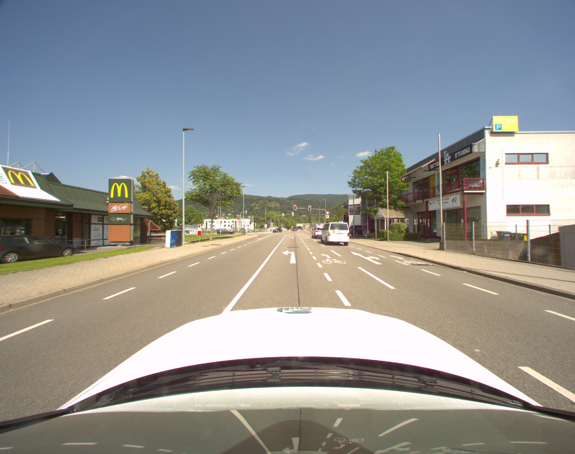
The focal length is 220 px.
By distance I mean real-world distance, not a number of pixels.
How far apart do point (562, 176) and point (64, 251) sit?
35677 millimetres

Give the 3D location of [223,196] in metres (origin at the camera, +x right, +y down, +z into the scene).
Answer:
(-7.66, -3.25, 24.18)

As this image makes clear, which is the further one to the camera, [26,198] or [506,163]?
[506,163]

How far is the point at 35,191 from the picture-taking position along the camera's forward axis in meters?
13.1

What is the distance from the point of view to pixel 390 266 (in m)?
8.42

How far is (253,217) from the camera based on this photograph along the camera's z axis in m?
36.8

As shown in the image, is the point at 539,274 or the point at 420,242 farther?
the point at 420,242

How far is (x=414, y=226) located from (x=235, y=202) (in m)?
22.3

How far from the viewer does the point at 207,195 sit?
23212 mm

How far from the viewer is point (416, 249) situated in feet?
44.7

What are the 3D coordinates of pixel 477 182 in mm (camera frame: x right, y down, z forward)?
(14860, -3433, 17221)

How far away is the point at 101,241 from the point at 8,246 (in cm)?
840

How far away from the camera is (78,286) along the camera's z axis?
5.72 metres

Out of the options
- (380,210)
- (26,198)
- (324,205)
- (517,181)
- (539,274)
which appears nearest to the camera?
(539,274)

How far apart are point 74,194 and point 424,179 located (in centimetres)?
3602

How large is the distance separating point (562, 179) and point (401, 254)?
52.3 ft

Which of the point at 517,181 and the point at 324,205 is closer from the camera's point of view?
the point at 517,181

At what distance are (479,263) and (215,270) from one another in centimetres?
1022

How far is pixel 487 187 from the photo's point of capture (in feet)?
54.7

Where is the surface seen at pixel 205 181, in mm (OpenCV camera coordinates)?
(-9545, -4853, 24022)

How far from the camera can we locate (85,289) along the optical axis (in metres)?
5.67

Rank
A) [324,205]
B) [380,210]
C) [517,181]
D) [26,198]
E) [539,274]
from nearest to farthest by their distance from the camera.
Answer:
1. [539,274]
2. [26,198]
3. [517,181]
4. [380,210]
5. [324,205]

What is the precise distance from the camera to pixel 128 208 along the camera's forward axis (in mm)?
14407
